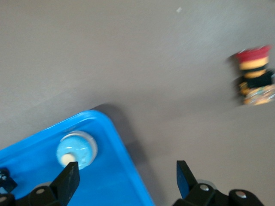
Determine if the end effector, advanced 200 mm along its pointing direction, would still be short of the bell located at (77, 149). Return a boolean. False
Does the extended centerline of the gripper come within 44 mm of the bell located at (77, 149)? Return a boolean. False
